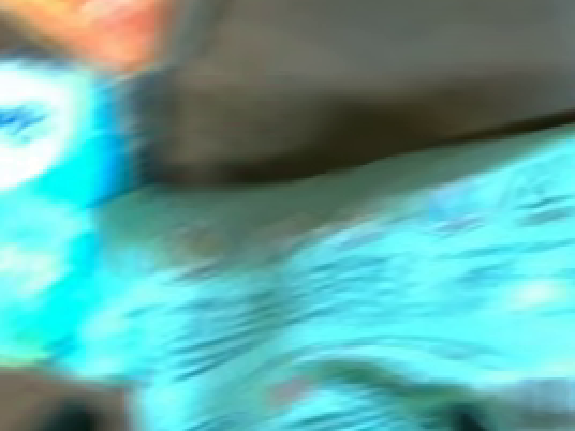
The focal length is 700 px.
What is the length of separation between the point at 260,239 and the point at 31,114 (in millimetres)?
57

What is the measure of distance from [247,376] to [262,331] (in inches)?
0.42

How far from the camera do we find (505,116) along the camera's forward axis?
145mm

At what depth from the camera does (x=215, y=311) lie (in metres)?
0.135

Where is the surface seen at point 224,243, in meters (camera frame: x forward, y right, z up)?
(0.138, -0.012, -0.005)

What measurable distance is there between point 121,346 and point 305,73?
0.075 m

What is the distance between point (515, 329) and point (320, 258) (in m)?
0.040

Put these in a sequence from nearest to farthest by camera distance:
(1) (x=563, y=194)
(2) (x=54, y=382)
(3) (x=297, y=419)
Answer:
(1) (x=563, y=194)
(3) (x=297, y=419)
(2) (x=54, y=382)

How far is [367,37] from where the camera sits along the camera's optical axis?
14.8 cm

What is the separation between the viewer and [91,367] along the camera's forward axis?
166mm

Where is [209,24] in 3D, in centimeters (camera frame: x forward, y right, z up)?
(15.7, -1.8, 4.4)

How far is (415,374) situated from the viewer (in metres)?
0.143

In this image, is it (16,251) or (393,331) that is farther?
(16,251)

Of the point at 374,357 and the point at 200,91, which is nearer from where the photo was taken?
the point at 374,357

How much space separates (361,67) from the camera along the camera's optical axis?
0.151 m

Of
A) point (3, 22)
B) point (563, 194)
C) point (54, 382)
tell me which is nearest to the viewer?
point (563, 194)

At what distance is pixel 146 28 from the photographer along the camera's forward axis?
0.436 feet

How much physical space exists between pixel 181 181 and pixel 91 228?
28mm

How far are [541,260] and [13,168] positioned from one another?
111 mm

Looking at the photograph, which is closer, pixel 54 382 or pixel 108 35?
pixel 108 35

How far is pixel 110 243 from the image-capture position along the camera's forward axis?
153 millimetres

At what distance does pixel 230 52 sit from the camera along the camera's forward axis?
158 millimetres

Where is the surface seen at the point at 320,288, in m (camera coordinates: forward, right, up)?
(0.133, 0.006, -0.014)
